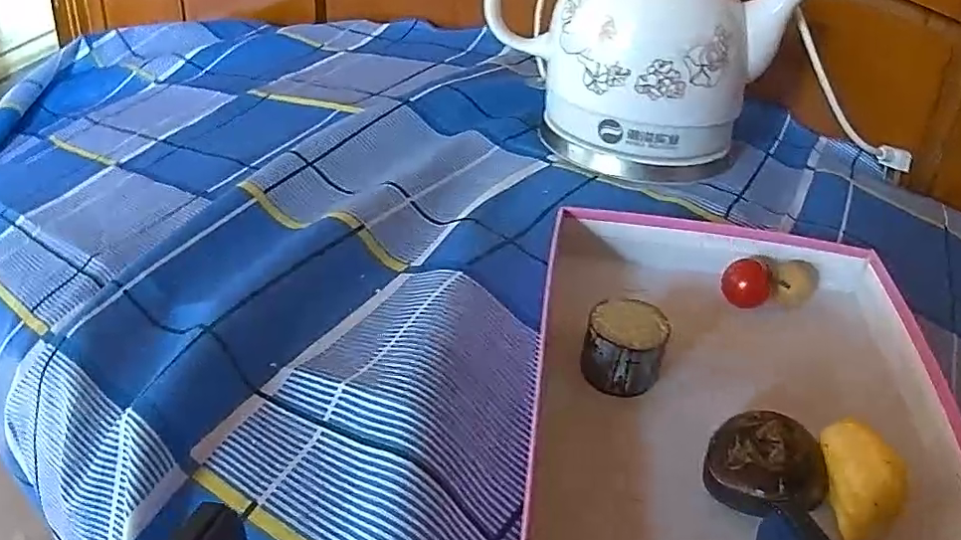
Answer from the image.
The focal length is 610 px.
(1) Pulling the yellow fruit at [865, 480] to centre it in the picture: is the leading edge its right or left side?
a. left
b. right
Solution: a. left
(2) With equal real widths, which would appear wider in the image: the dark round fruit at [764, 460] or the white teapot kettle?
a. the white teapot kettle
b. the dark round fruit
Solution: b. the dark round fruit
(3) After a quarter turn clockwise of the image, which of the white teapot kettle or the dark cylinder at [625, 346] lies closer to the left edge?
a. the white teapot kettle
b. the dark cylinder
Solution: b. the dark cylinder
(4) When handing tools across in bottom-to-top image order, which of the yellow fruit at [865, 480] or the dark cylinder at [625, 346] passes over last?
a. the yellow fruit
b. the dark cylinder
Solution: b. the dark cylinder
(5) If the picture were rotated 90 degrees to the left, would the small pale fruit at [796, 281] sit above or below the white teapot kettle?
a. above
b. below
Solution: a. above
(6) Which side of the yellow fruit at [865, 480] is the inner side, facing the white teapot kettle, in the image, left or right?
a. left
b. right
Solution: a. left
